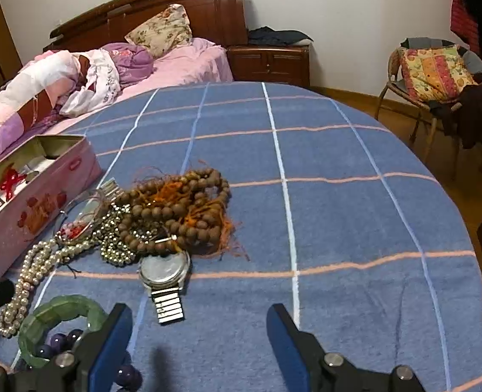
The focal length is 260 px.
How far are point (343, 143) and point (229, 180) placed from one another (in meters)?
0.127

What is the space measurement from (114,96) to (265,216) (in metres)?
1.047

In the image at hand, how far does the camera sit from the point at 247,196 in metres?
0.206

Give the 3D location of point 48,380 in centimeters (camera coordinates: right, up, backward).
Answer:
(-5.3, -5.1, -4.5)

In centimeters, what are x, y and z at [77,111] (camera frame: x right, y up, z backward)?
(-63.6, 37.3, -87.6)

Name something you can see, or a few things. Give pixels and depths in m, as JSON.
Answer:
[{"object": "tablecloth", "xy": [331, 223], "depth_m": 0.176}, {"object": "wristwatch", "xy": [165, 273], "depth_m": 0.147}]

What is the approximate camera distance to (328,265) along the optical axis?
0.493ft

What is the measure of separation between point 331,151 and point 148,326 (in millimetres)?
215

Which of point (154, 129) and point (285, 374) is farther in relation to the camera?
point (154, 129)

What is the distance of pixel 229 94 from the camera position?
37.0 centimetres

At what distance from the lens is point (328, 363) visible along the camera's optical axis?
0.068 metres

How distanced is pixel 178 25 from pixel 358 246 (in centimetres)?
181.7

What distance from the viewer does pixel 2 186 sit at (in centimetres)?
23.8

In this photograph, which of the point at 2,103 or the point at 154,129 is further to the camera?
the point at 2,103

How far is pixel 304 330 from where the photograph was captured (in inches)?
4.78

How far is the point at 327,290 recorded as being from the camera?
137 mm

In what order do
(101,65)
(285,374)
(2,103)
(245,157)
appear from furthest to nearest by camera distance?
(101,65) > (2,103) > (245,157) > (285,374)

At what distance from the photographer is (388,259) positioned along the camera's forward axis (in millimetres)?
144
